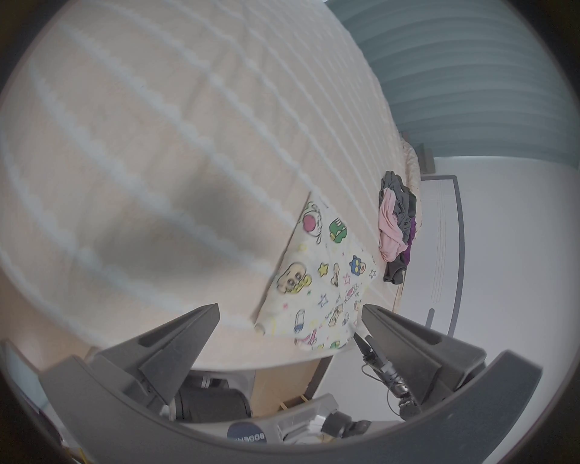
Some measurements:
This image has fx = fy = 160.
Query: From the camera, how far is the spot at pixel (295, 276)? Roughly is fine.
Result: 8 inches.
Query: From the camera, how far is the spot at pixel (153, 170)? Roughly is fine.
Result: 4 inches.
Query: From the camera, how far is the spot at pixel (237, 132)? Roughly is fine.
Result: 7 inches.
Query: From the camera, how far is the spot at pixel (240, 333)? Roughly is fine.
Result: 7 inches.
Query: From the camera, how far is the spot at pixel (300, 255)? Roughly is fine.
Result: 8 inches.
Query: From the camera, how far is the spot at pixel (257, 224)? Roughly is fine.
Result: 8 inches.
